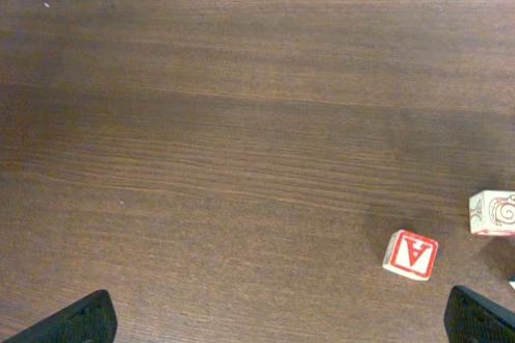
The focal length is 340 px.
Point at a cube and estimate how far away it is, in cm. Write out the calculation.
Position in the image: (412, 248)
Opposite edges: (404, 276), (417, 235)
Size in the image = √((417 − 404)² + (276 − 235)²) = 43 px
Physical size ≈ 3.2 cm
Distance from the camera = focal length × physical size ÷ size in the image = 340 × 3.2 ÷ 43 = 25.3 cm
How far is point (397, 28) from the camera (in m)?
0.348
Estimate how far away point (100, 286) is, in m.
0.308
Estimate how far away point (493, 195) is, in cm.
26.1
